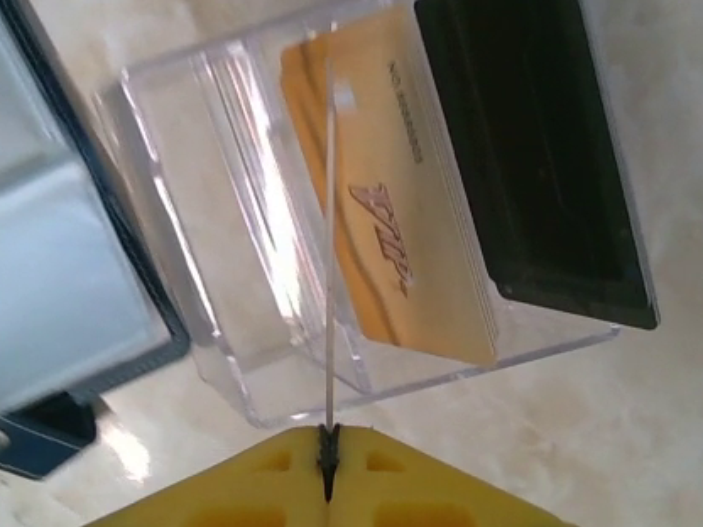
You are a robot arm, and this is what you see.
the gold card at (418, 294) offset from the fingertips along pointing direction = 8.4 cm.
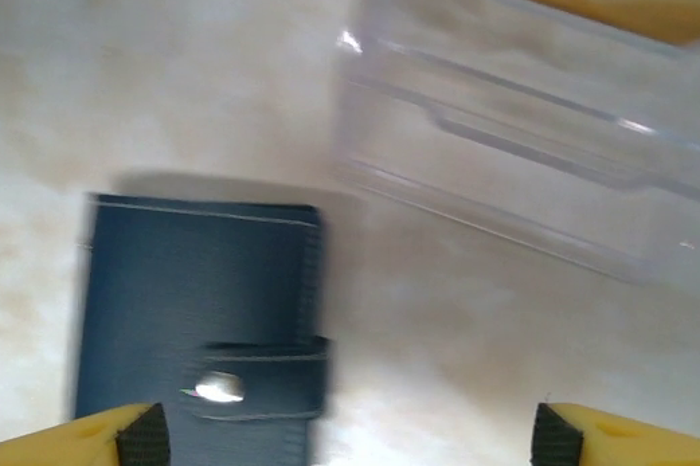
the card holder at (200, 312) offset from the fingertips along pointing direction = 6.0 cm.
